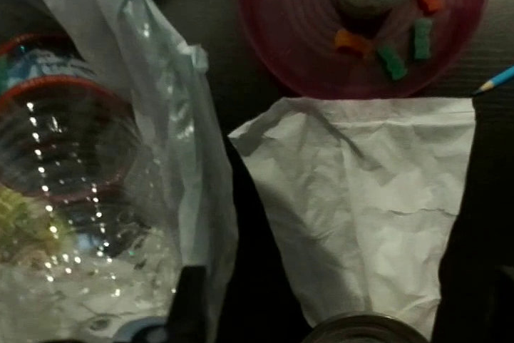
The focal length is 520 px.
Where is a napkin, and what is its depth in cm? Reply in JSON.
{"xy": [356, 163], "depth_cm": 42.2}
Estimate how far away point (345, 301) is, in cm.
44.5
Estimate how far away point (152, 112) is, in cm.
18.0
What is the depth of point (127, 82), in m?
0.210
